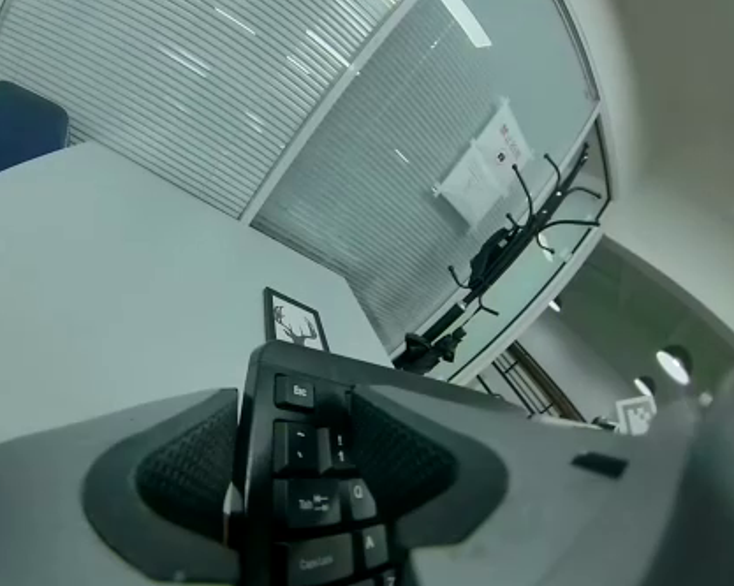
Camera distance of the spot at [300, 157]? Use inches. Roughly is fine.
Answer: 29 inches from the camera.
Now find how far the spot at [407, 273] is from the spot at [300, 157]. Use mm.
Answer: Straight line: 700 millimetres.
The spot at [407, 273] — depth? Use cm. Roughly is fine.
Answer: Its depth is about 122 centimetres.
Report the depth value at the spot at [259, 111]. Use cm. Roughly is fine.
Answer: About 59 centimetres.
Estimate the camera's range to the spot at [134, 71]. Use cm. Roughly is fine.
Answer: The camera is 36 centimetres from the spot at [134, 71].
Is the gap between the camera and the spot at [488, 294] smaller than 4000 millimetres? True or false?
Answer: true
